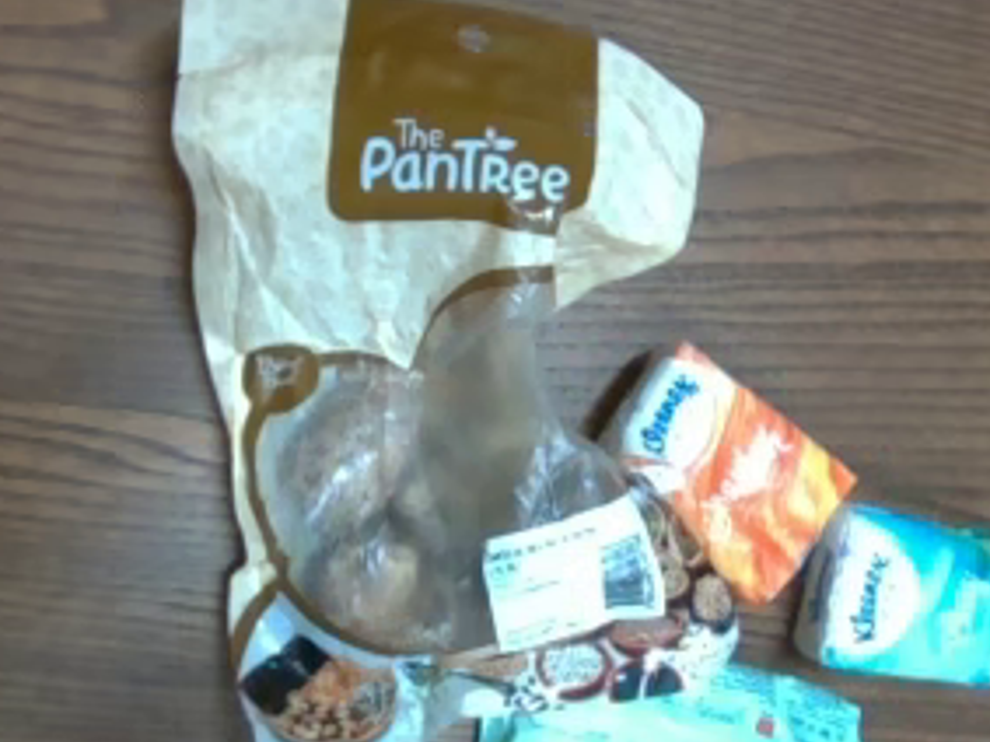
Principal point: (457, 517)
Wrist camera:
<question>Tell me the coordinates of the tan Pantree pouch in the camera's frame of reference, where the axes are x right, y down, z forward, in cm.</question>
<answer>(-0.4, -9.2, 28.7)</answer>
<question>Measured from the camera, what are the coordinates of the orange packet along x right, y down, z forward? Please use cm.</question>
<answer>(9.1, -1.1, 35.1)</answer>
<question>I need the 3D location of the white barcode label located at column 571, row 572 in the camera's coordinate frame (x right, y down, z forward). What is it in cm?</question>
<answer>(3.2, 1.5, 30.9)</answer>
